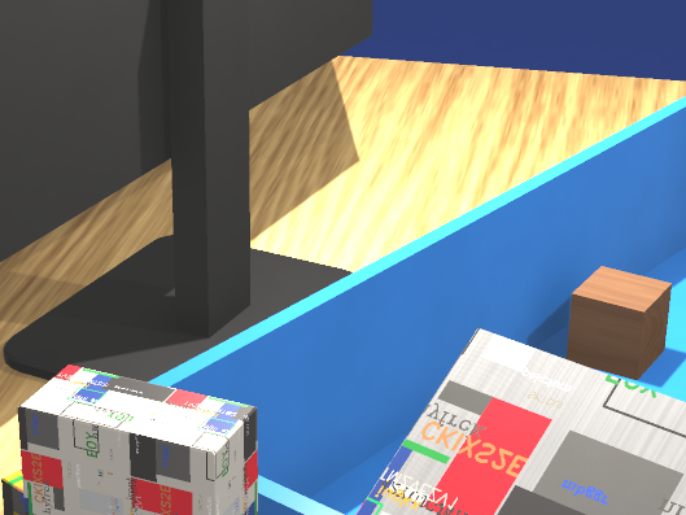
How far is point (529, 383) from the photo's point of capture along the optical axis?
790 mm

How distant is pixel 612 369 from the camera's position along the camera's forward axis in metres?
1.055

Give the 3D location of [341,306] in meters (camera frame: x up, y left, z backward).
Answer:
(-0.026, 0.001, -0.894)

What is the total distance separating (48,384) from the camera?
0.665m

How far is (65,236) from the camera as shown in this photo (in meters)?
1.240

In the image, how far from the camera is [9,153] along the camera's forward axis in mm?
882

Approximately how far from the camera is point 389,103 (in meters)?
1.520

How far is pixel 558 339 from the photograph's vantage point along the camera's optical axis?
43.24 inches

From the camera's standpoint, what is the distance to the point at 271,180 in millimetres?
1346

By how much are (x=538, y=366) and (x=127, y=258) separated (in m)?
0.464

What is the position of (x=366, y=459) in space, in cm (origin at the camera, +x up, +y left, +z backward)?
(-11.7, -1.3, -95.8)

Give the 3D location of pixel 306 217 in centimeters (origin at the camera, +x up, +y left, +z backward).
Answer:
(3.1, 2.8, -128.1)

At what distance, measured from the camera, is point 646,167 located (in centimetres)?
114.5
